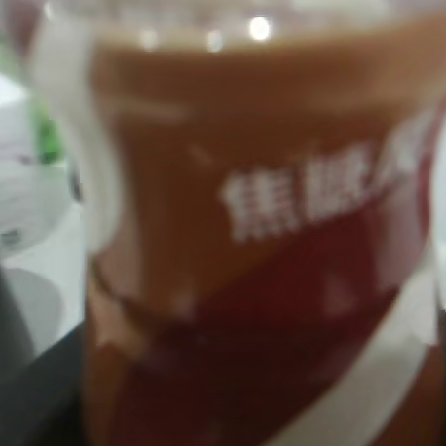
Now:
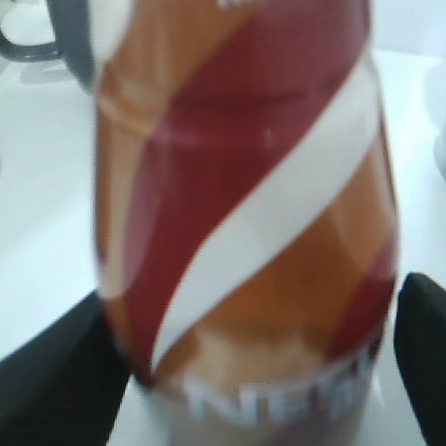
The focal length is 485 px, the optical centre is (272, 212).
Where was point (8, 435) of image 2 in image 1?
on the gripper
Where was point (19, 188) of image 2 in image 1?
hidden
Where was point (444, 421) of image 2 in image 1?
on the gripper
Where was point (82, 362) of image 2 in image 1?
on the gripper
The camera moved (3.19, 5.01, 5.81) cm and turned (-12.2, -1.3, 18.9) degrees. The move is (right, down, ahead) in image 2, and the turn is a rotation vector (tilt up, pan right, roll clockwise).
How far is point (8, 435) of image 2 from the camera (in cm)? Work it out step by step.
In image 1: it moves with the camera, so can't triangulate
Depth by eye ≈ 6.5 cm
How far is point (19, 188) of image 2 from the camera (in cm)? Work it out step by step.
In image 1: hidden, so can't triangulate
Depth by eye ≈ 19.4 cm
